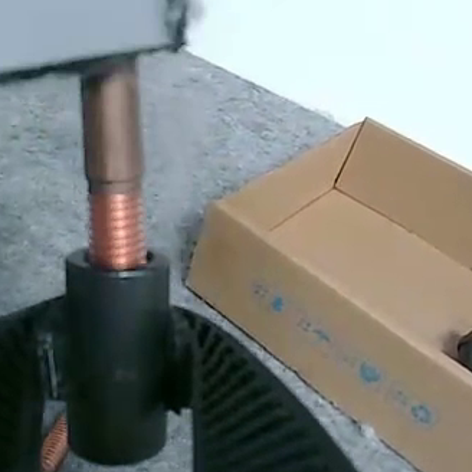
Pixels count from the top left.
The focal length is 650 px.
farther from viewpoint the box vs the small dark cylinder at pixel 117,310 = the box
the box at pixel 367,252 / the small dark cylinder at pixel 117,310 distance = 27.5cm
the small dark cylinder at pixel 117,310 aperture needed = 1.8cm
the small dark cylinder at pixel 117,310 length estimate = 3.4cm
